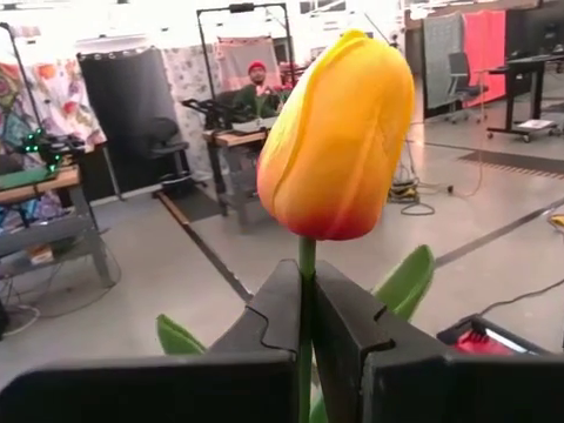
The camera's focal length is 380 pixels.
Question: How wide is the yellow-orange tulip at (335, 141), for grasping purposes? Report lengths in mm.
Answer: 29 mm

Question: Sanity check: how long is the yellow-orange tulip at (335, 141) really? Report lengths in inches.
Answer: 1.9 in

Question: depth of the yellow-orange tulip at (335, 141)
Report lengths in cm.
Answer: 8.2 cm

